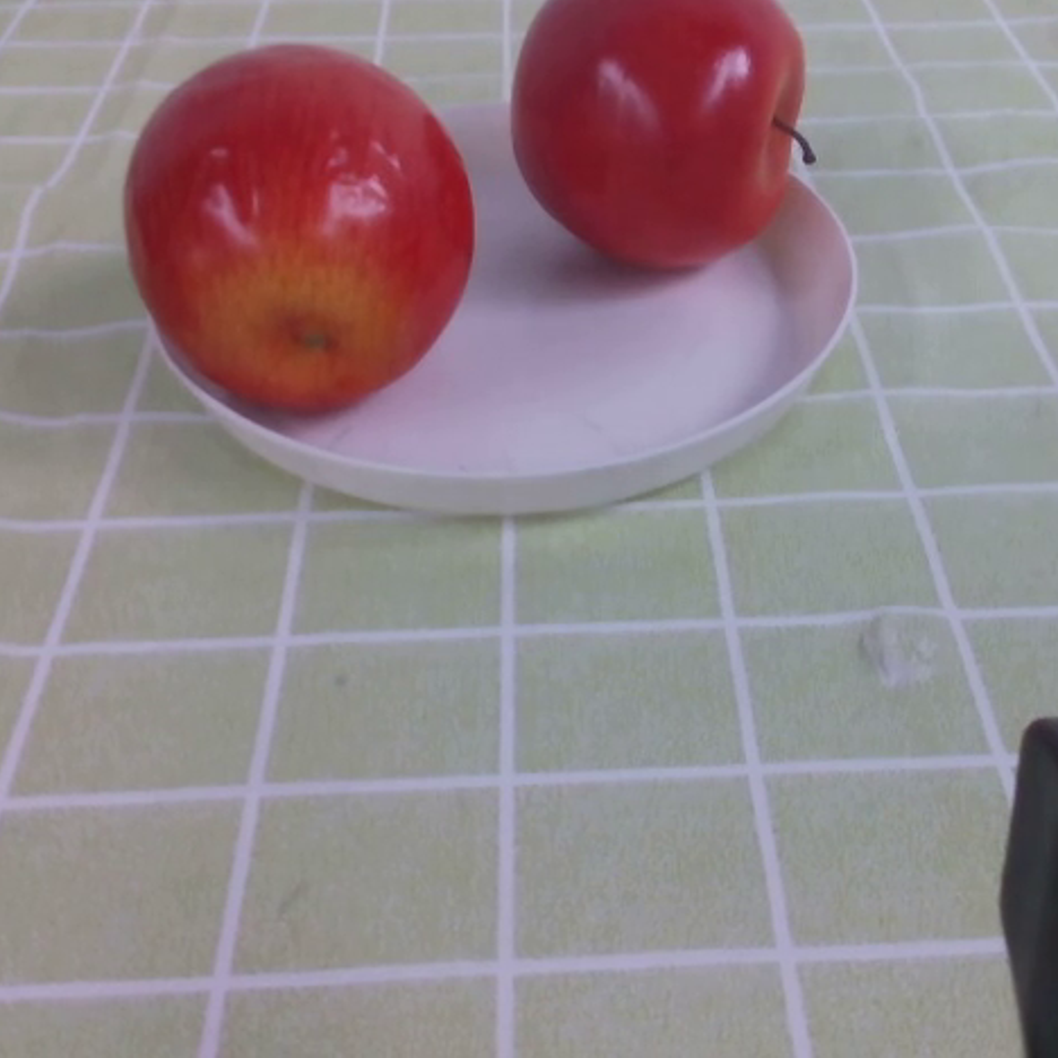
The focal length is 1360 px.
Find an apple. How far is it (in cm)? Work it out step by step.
Location: (299, 197)
Edge pixels: (203, 71), (394, 378)
Span in the image = √((394 − 203)² + (378 − 71)²) = 362 px
True span ≈ 8.0 cm
Depth = focal length × true span ÷ span in the image = 1360 × 8.0 ÷ 362 = 30.1 cm
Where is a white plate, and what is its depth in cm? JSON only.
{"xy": [584, 380], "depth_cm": 36.2}
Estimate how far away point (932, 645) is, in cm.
29.5
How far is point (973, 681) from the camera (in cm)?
28.7
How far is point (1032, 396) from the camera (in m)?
0.36
